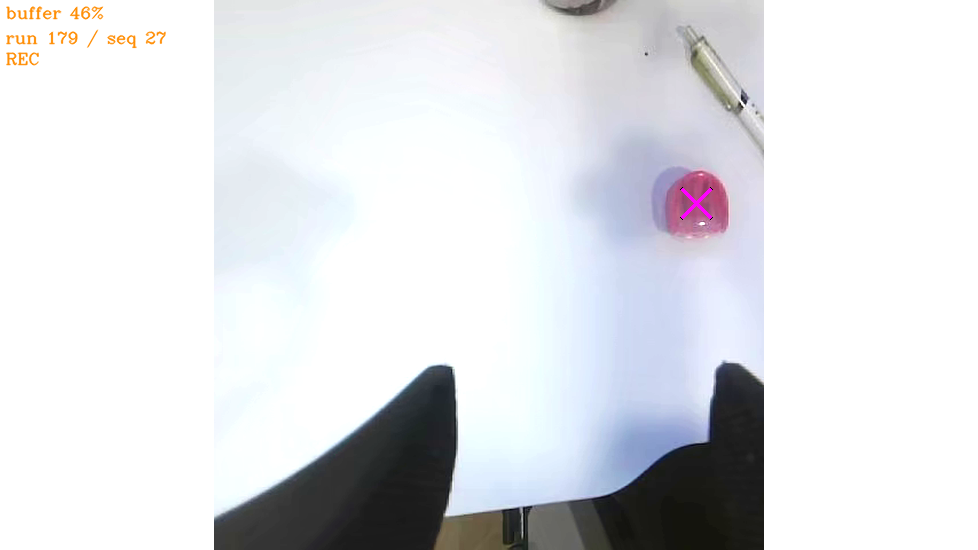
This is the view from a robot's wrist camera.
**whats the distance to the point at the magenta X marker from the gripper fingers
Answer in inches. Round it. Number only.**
10

